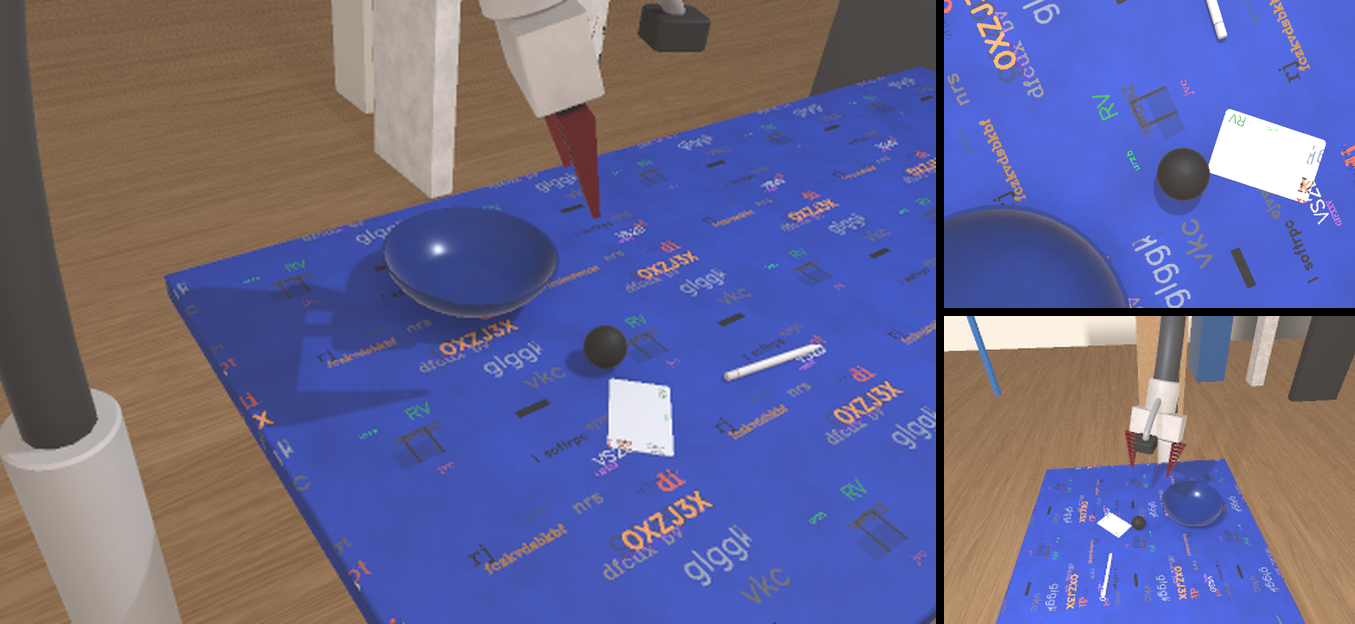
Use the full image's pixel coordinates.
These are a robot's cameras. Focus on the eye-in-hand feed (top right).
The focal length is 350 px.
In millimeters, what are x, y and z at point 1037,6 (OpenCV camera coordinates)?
(-90, -118, 280)

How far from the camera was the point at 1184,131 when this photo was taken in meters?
0.285

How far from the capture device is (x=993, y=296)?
0.910ft

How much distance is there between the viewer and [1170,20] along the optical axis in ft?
0.931

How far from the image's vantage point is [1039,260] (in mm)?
278

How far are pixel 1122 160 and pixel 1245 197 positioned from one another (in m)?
0.105

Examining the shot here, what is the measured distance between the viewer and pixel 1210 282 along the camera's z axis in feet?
0.942

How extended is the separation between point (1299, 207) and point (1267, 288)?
72 millimetres

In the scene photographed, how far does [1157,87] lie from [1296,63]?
0.115 meters

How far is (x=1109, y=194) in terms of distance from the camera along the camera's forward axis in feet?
0.931

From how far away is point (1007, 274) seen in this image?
0.277m

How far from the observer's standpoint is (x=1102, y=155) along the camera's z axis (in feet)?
0.929

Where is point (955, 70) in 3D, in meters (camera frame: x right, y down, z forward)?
(-0.154, -0.066, 0.278)

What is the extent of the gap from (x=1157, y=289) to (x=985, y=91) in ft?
0.691
